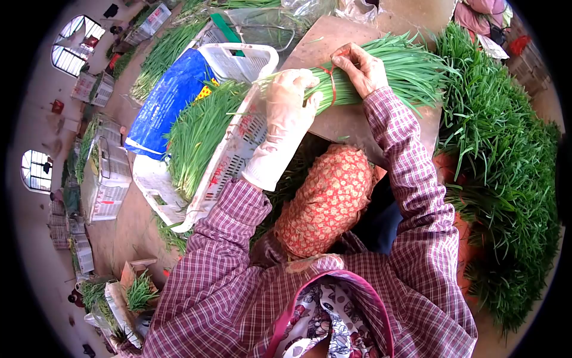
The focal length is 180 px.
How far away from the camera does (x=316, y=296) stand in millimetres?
221

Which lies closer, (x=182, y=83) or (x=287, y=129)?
(x=287, y=129)

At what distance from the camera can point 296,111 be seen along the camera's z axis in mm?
254

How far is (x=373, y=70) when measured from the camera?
22.4 centimetres

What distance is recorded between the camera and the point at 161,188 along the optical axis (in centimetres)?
63.8

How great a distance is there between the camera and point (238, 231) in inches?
11.75

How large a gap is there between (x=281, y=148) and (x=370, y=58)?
20.5 cm

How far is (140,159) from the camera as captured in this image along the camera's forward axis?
1.972 ft

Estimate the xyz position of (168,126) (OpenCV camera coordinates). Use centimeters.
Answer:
(-55.4, -24.1, 66.8)

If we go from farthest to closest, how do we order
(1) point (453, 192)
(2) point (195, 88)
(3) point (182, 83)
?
(2) point (195, 88) → (3) point (182, 83) → (1) point (453, 192)

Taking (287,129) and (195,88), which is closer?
(287,129)

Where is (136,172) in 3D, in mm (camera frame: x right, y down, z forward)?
(-678, -34, 588)

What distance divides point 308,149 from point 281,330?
2.011 ft

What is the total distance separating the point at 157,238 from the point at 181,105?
85.8cm

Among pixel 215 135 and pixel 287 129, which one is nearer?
pixel 287 129

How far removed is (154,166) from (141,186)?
0.155 metres

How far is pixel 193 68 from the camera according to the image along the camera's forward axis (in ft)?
2.063

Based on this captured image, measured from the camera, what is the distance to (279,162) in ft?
0.954

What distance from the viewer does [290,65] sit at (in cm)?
41.6

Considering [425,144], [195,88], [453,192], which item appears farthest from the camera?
[195,88]

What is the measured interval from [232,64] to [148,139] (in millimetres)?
499

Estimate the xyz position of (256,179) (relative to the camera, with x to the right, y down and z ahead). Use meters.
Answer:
(-0.054, -0.002, 0.282)

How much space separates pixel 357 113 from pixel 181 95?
743 millimetres
